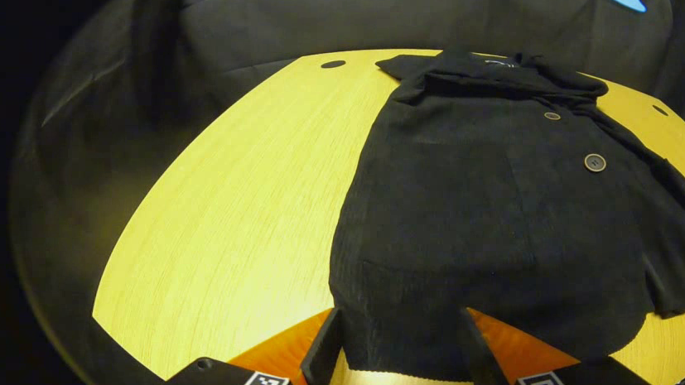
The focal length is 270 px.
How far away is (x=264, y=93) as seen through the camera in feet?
1.402

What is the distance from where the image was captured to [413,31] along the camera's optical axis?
523 mm

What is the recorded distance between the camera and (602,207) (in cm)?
12.2

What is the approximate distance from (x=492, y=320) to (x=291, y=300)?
0.370 ft

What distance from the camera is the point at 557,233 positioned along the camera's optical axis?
0.123 meters

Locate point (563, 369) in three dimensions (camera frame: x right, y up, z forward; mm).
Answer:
(68, -68, 43)

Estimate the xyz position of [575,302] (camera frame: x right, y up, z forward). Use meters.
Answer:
(0.123, -0.069, 0.089)

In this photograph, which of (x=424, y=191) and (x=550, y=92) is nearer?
(x=424, y=191)

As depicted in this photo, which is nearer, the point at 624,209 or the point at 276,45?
the point at 624,209

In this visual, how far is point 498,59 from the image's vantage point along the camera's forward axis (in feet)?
1.217

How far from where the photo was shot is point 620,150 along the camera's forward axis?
15.3 cm

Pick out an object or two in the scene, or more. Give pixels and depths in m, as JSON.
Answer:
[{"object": "yellow wooden table", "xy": [229, 213], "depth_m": 0.212}, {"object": "black buttoned garment", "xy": [503, 221], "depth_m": 0.143}]

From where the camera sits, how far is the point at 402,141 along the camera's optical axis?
0.223 meters

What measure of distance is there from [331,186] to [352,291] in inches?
3.90

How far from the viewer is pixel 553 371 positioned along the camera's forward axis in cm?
4.5

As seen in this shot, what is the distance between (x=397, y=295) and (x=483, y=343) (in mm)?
56

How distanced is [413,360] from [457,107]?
26.2 cm

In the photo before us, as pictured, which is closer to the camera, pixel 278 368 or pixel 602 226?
pixel 278 368
